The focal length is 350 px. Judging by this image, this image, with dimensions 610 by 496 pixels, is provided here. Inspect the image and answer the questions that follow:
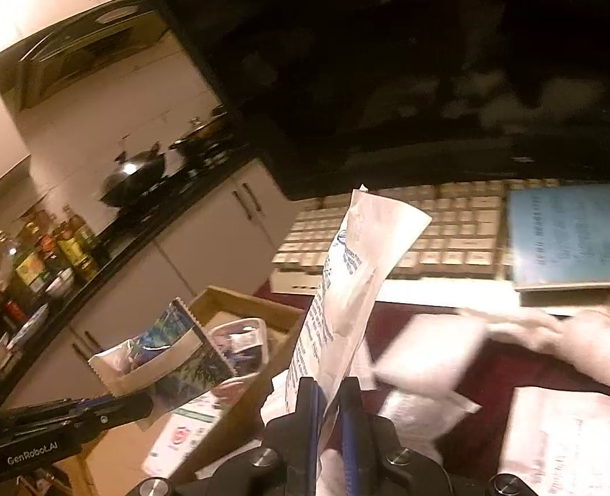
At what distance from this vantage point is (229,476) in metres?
0.066

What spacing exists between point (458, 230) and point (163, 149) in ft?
5.257

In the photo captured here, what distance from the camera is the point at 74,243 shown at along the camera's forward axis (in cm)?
114.9

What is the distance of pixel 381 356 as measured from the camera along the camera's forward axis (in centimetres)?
29.0

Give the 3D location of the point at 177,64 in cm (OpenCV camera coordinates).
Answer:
(-70.1, -102.4, 166.1)

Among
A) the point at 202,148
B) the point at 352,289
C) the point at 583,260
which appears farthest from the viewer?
the point at 202,148

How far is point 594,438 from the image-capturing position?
0.432ft

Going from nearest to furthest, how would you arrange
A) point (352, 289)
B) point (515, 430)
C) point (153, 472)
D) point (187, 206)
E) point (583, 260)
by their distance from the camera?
point (352, 289) → point (515, 430) → point (583, 260) → point (153, 472) → point (187, 206)

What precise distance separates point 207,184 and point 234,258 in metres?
0.294

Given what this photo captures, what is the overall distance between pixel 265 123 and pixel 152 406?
15.28 inches

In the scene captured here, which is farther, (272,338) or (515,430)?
(272,338)

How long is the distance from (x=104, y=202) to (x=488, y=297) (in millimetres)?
1379

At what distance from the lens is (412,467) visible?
67mm

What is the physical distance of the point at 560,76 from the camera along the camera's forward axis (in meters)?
0.230

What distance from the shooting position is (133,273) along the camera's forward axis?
3.343 ft

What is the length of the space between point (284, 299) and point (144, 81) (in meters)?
1.653

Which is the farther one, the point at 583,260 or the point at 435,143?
the point at 435,143

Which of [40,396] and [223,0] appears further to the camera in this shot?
[40,396]

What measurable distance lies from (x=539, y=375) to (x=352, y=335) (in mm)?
176

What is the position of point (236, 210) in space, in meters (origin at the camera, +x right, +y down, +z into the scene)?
(-0.259, -0.142, 1.309)

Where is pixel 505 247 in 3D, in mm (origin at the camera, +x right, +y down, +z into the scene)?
(186, -6, 291)

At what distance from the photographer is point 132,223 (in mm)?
1260

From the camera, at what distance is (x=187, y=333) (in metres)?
0.227
